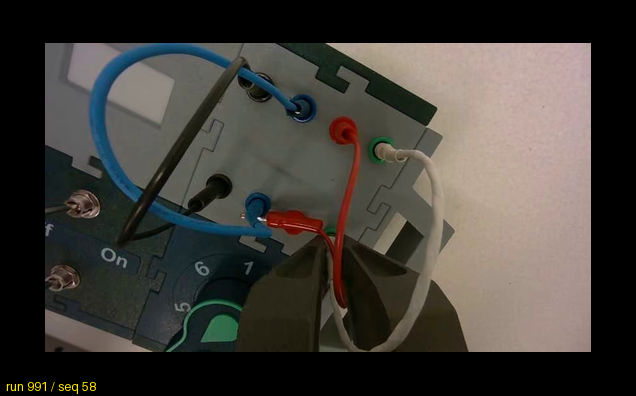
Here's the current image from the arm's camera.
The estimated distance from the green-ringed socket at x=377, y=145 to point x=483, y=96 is 0.138 meters.
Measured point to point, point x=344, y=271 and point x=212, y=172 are 0.086 meters apart.
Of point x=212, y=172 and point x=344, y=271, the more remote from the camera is point x=212, y=172.
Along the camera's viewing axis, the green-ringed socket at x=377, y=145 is 0.138 meters out.
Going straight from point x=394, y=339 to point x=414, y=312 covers 0.008 meters.
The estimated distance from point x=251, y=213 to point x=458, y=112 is 0.184 meters.
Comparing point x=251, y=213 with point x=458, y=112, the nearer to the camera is point x=251, y=213.
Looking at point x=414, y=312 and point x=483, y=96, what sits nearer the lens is point x=414, y=312.
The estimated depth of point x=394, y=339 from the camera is 0.068 meters.
